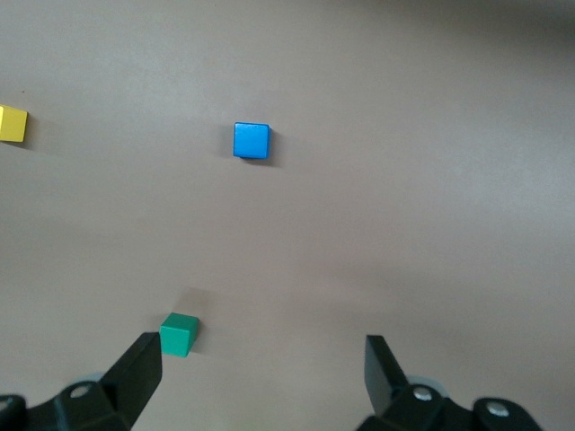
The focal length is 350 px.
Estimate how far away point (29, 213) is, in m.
0.58
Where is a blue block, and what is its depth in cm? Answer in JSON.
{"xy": [252, 142], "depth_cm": 50.8}
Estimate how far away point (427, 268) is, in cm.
58.7
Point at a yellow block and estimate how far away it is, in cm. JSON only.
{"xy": [13, 123], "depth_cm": 53.1}
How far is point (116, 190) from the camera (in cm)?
56.9
